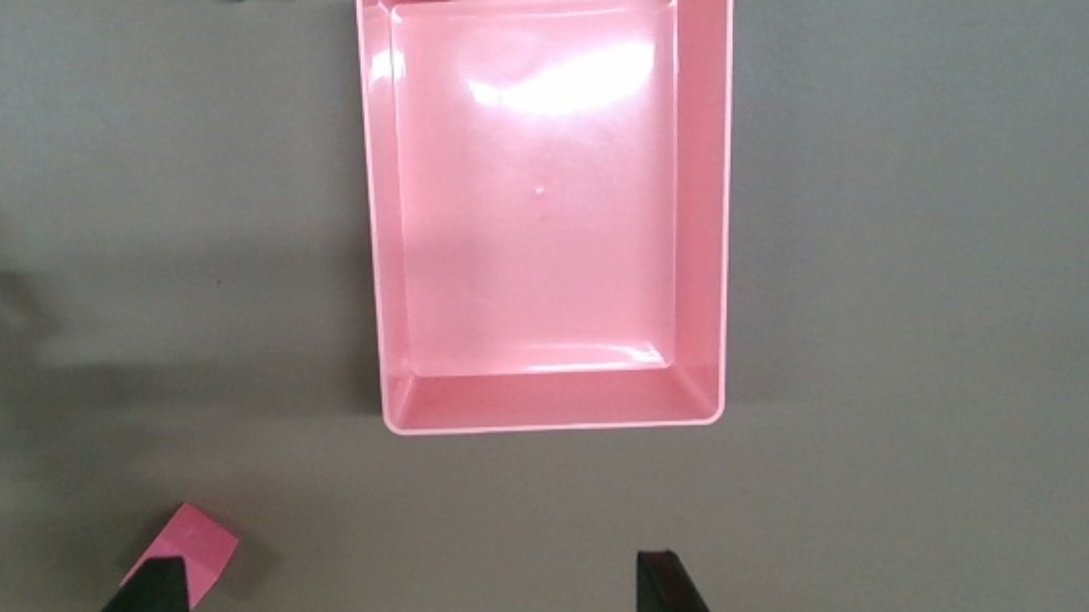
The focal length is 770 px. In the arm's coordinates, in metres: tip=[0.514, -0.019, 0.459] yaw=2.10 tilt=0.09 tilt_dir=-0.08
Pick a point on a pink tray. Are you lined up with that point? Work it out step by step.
Pink tray: pixel (705, 185)
Where the gripper would land: (472, 254)
Error right in the picture ≈ 0.166 m
Error up in the picture ≈ 0.057 m
Picture right, in the arm's axes = (cos(yaw), sin(yaw)) = (cos(2.10), sin(2.10)) = (-0.505, 0.863)
Picture up, in the arm's axes = (-sin(yaw), cos(yaw)) = (-0.863, -0.505)
Move = error right * picture right + error up * picture up = 0.166 * (-0.505, 0.863) + 0.057 * (-0.863, -0.505) = (-0.133, 0.114) m
Target = tip + move = (0.514, -0.019) + (-0.133, 0.114) = (0.381, 0.095) m
Distance to move = sqrt((-0.133)^2 + 0.114^2) = 0.175 m
Lined up (within 0.02 m)? 0.175 >= 0.02, so no
